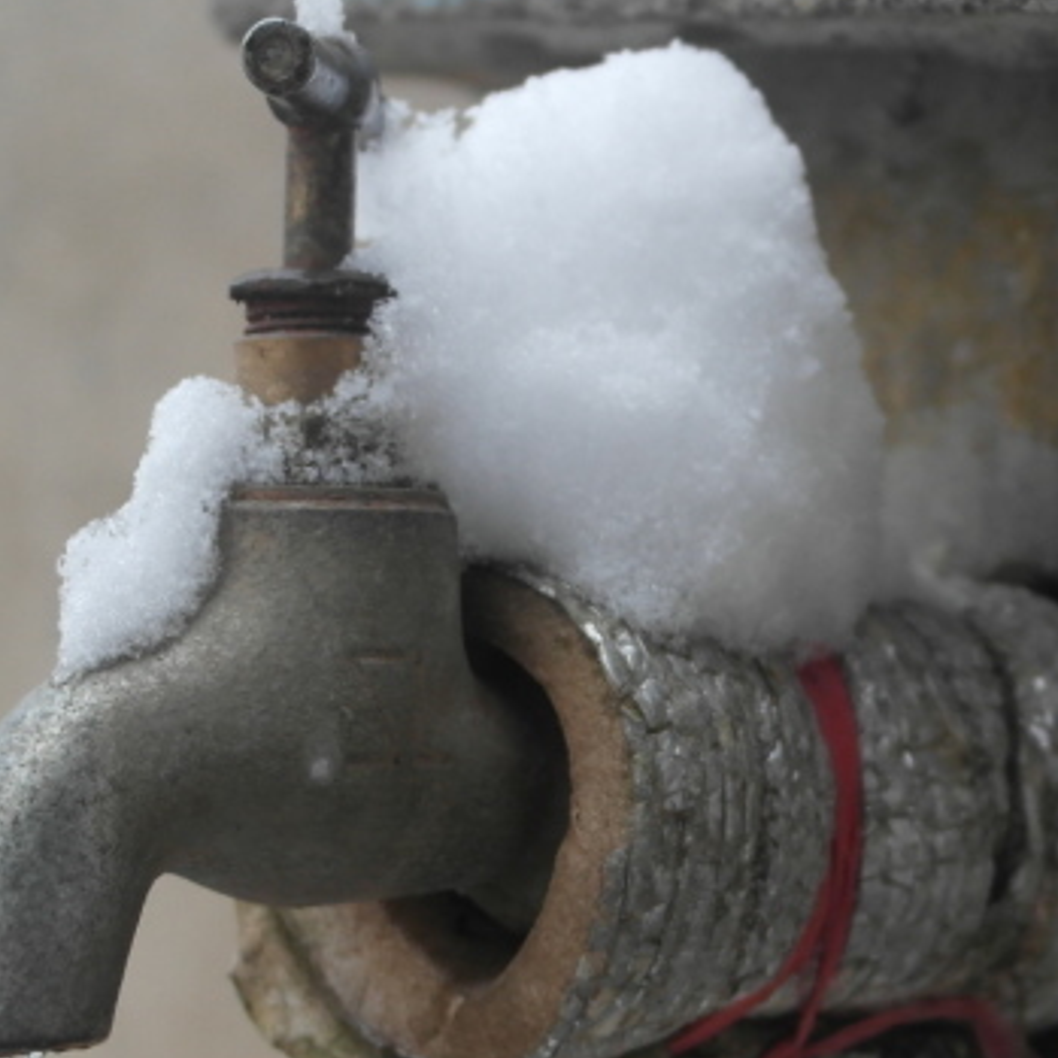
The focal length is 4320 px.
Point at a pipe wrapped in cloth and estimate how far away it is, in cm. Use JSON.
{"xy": [750, 813], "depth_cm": 59.3}
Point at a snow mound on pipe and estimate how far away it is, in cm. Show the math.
Position in the image: (629, 344)
Endpoints: (477, 104), (820, 644)
Span in the image = √((820 - 477)² + (644 - 104)²) = 640 px
Physical span ≈ 9.1 cm
Distance = focal length · physical span / span in the image = 4320 · 9.1 / 640 = 61.4 cm
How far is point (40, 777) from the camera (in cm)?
54.8
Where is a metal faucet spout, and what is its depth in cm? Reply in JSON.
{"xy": [241, 774], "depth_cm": 55.9}
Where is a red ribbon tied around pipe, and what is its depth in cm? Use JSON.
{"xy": [810, 1047], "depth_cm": 65.1}
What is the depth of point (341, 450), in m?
0.581
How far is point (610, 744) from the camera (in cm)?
57.7
